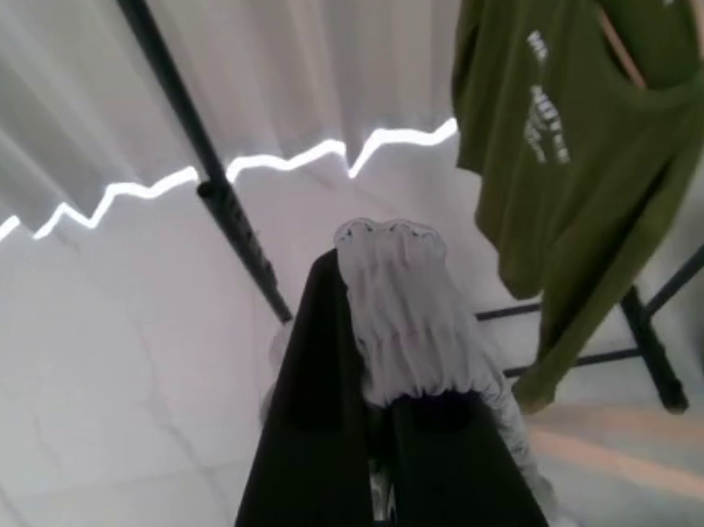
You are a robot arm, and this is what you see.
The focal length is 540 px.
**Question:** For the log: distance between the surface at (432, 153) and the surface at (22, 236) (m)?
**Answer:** 1.2

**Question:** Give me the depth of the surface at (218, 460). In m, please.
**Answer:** 1.2

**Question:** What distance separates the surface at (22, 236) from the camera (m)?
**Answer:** 1.5

